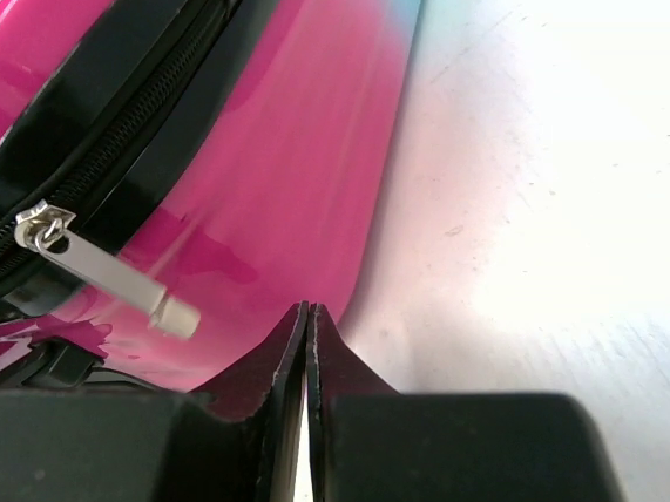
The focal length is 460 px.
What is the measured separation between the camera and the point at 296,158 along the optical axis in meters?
0.184

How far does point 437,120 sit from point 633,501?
0.616 feet

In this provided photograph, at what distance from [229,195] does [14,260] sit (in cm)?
6.7

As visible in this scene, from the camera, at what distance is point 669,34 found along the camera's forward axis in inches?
7.09

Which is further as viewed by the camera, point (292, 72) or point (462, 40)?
point (462, 40)

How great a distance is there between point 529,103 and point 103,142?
0.576 ft

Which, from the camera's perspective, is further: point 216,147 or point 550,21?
point 550,21

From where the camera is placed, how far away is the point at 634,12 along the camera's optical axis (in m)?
0.198

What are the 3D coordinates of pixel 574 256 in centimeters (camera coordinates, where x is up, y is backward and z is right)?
(-0.2, -15.5, 8.1)

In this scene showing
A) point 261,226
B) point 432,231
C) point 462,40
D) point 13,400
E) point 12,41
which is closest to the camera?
point 13,400

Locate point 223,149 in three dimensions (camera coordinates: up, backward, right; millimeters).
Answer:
(34, -156, -38)

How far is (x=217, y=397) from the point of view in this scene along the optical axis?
0.074m

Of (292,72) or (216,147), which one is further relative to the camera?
(292,72)

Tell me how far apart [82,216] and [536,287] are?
0.474 feet

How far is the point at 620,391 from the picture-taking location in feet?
0.413

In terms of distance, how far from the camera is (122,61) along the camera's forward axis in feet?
0.398

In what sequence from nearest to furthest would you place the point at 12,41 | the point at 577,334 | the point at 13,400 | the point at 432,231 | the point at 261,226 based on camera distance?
the point at 13,400, the point at 12,41, the point at 577,334, the point at 261,226, the point at 432,231

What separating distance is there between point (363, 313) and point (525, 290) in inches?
2.75

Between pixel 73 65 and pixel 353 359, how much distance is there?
100 millimetres

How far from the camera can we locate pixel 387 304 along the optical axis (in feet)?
0.644

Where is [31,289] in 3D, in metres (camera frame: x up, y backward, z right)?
(-0.011, -0.134, -0.091)

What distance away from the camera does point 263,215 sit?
17.2 centimetres

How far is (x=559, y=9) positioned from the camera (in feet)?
0.753
